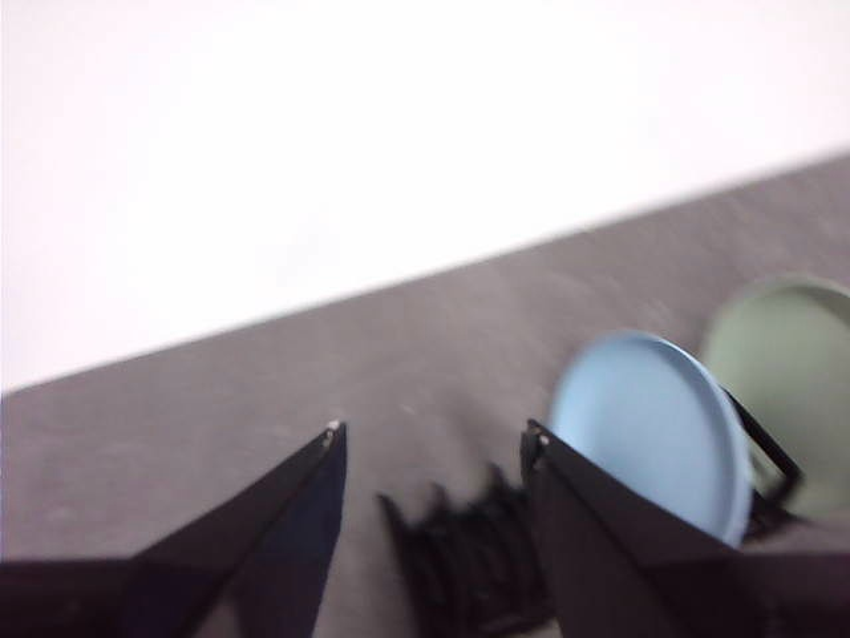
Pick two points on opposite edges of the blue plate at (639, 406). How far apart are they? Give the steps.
Actual span: about 18.0 cm
Opposite edges: (575, 361), (749, 485)
Apparent span = sqrt((749 - 575)^2 + (485 - 361)^2) = 214 px
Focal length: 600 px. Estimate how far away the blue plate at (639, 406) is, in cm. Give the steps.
Depth = focal length * actual span / apparent span = 600 * 18.0 / 214 = 50.5 cm
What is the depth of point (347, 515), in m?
0.604
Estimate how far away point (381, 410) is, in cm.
70.2
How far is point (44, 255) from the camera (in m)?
0.694
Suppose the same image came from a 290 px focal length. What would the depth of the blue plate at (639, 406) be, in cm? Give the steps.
Depth = focal length * actual span / apparent span = 290 * 18.0 / 214 = 24.4 cm
